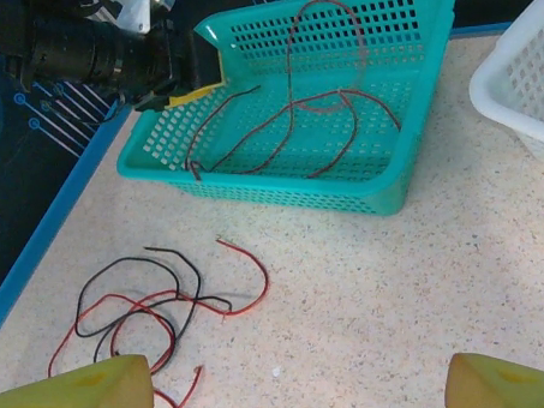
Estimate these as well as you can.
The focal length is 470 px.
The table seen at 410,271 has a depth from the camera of 16.7 inches.
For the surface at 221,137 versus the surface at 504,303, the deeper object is the surface at 221,137.
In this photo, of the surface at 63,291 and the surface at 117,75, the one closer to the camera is the surface at 117,75.
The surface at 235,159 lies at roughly 24.2 inches from the camera.
